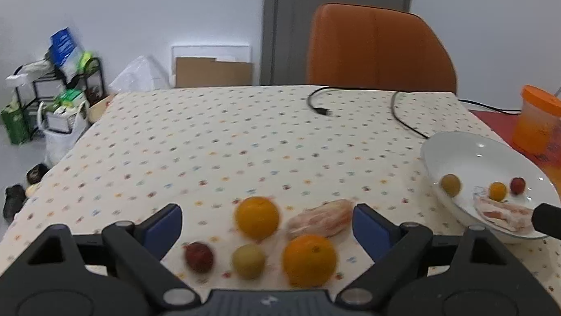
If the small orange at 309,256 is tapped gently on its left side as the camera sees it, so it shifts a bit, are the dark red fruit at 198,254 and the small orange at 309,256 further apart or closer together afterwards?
further apart
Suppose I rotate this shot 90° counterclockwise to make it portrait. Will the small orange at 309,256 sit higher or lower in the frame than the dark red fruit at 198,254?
higher
